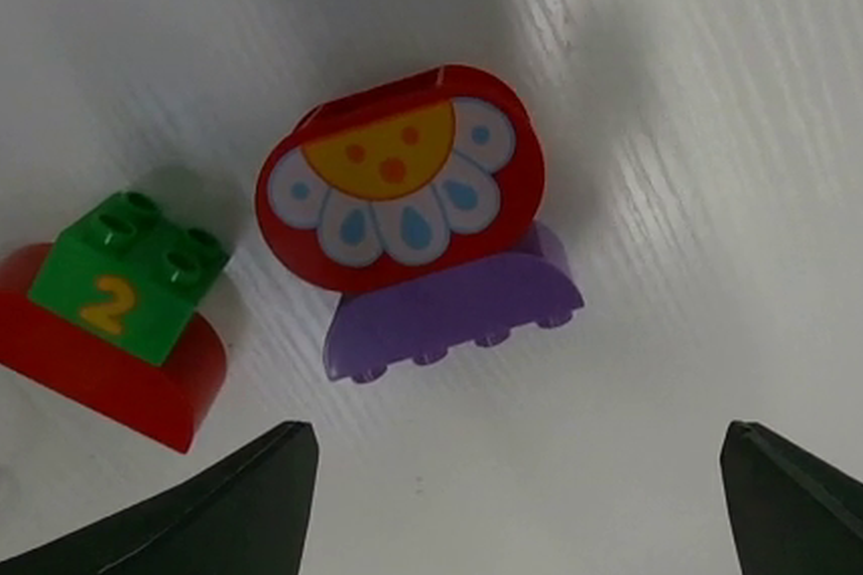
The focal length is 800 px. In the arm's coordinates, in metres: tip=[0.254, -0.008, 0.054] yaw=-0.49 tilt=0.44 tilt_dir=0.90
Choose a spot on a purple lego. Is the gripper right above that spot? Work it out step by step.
Purple lego: pixel (478, 301)
Spot straight below the gripper: (501, 345)
Offset right in the image ~ -0.005 m
Offset up in the image ~ 0.012 m
Image right, in the arm's axes = (cos(yaw), sin(yaw)) = (cos(-0.49), sin(-0.49)) = (0.882, -0.471)
Image up, in the arm's axes = (-sin(yaw), cos(yaw)) = (0.471, 0.882)
Move = offset right * image right + offset up * image up = -0.005 * (0.882, -0.471) + 0.012 * (0.471, 0.882) = (0.001, 0.013) m
New position = tip + move = (0.254, -0.008) + (0.001, 0.013) = (0.255, 0.005) m
Length of the move = sqrt(0.001**2 + 0.013**2) = 0.013 m
Lined up (within 0.02 m)? 0.013 < 0.02, so yes
